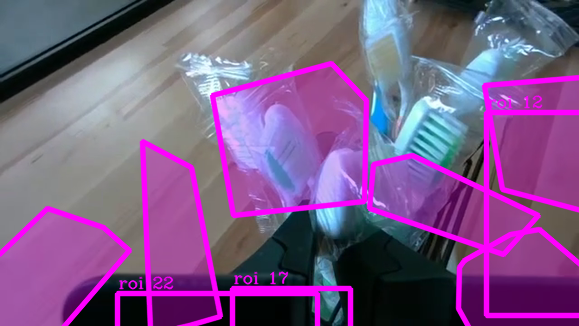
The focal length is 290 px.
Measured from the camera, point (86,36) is 15.5in away.
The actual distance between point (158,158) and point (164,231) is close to 3.3in.
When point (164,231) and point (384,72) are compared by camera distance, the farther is point (164,231).
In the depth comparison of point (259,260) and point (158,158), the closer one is point (259,260).
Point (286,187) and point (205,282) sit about 2.9in from each other.
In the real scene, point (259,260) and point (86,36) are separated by 18.6in, point to point.
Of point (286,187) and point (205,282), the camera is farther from point (286,187).
